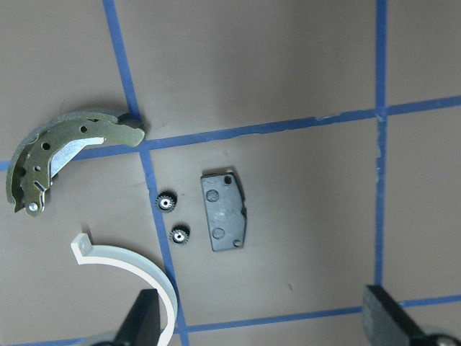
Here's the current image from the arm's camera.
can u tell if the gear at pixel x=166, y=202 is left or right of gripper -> I'm going with left.
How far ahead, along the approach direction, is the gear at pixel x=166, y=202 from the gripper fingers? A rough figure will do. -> Around 20 centimeters to go.
